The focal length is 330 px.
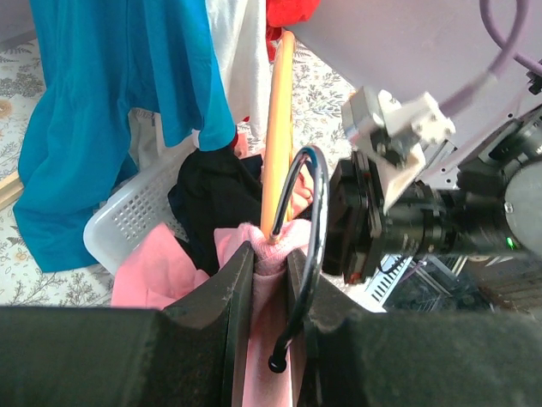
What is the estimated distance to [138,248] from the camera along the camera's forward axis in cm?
45.5

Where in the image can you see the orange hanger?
(277, 125)

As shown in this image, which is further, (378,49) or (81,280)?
(378,49)

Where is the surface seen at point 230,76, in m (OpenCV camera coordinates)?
(-0.044, -0.137, 0.362)

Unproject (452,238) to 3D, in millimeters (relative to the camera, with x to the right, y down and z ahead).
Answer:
(141, 27, 255)

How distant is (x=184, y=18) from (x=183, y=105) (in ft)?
0.286

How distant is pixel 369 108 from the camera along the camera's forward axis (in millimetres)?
207

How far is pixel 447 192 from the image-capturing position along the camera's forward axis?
0.872ft

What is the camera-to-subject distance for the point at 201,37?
0.770ft

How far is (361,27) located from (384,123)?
675 millimetres

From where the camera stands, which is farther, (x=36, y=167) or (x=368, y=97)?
(x=36, y=167)

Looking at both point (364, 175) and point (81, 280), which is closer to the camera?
point (364, 175)

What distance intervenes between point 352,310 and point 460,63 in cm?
77.6

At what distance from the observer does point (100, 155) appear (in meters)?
0.395

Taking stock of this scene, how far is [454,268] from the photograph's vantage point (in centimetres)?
123.7

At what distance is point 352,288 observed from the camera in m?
0.494

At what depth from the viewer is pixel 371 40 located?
2.509 ft

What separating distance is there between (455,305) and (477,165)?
3.524ft
